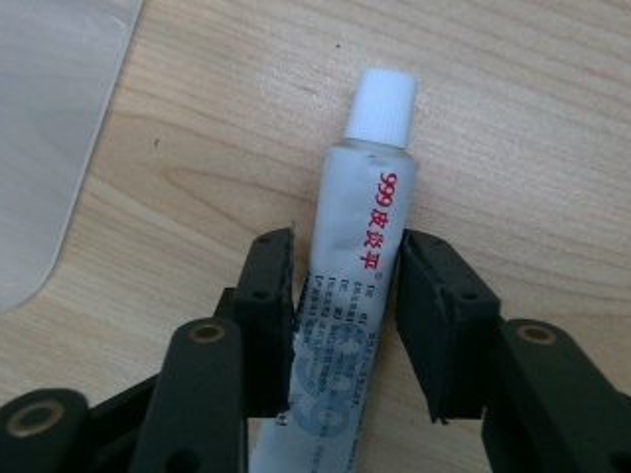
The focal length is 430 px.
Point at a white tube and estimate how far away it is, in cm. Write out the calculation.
Pixel: (306, 442)
Edges: (309, 268), (388, 287)
Size in pixels = sqrt((388 - 309)^2 + (287 - 268)^2) = 81 px
True size ≈ 1.6 cm
Distance = focal length * true size / size in pixels = 430 * 1.6 / 81 = 8.5 cm
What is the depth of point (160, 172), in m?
0.119
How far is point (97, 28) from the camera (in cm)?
11.4
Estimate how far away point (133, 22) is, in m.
0.113
